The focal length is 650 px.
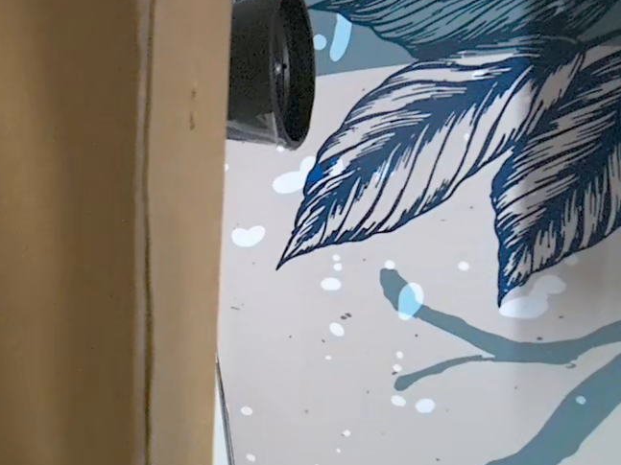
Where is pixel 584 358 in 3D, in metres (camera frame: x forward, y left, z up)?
(0.521, -0.182, -0.084)

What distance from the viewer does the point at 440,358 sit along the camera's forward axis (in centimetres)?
54.7

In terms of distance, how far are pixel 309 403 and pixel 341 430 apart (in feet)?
0.111

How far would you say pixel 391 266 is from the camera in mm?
530

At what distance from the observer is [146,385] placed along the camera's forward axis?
91 millimetres

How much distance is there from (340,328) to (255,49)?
33.8 centimetres

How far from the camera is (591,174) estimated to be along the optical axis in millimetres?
480

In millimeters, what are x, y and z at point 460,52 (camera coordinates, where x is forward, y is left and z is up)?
(470, -91, 111)

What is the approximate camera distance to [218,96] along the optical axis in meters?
0.110

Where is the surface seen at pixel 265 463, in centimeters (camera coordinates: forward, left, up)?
(61.7, 4.7, -20.5)

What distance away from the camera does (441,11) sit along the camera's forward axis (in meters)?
0.464

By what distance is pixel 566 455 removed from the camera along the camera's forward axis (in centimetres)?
54.6

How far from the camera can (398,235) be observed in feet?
1.710

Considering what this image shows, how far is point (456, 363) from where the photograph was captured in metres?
0.545
